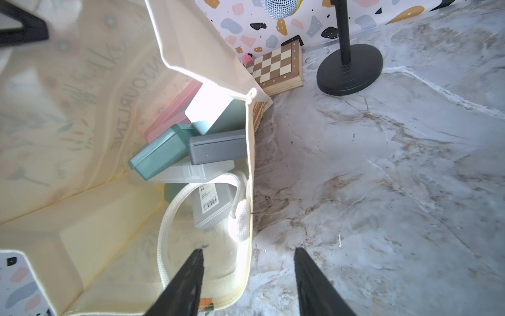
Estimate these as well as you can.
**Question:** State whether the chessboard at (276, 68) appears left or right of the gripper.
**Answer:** right

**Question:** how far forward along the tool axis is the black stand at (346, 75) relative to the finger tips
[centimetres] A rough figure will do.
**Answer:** 30

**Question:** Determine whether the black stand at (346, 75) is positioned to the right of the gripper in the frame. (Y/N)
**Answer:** Y

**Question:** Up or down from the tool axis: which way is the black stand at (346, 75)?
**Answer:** up

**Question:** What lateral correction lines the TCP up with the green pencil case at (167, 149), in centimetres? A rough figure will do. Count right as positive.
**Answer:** -10

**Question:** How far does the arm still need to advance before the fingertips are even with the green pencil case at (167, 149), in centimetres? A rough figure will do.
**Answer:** 12

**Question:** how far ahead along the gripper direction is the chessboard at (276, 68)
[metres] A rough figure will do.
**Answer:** 0.40

